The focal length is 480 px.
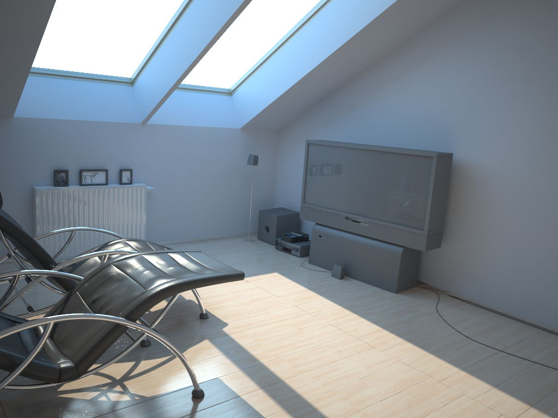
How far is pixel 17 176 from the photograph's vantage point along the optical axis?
16.2ft

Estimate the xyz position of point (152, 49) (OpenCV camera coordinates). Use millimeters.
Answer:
(-1362, -1727, 5219)

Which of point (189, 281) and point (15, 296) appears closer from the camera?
point (189, 281)

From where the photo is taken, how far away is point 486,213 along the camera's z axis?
180 inches

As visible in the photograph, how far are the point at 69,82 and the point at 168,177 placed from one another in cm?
153

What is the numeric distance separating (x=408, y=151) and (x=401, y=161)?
13 cm

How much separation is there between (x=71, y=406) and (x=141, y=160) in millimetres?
3495

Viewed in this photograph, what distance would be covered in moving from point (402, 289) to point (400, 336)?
3.71 ft

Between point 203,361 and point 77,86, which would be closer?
point 203,361

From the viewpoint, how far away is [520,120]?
4282 millimetres

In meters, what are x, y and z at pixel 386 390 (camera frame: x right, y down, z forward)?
(0.68, 1.16, 3.08)

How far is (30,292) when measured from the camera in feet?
14.0

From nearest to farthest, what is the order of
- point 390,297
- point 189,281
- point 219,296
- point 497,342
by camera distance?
point 189,281, point 497,342, point 219,296, point 390,297

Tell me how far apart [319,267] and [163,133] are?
97.1 inches

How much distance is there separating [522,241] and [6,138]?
502 centimetres

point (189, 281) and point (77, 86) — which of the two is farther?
point (77, 86)

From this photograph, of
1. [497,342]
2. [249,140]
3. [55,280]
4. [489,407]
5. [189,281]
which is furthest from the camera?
[249,140]

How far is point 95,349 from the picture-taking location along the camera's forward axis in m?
2.46

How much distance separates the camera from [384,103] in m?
5.43

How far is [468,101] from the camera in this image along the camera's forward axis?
4.65 metres

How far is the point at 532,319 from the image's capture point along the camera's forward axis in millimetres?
4307

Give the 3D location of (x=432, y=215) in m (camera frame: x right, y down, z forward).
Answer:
(1.48, 0.06, 4.64)

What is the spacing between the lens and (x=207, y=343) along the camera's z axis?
11.7 feet
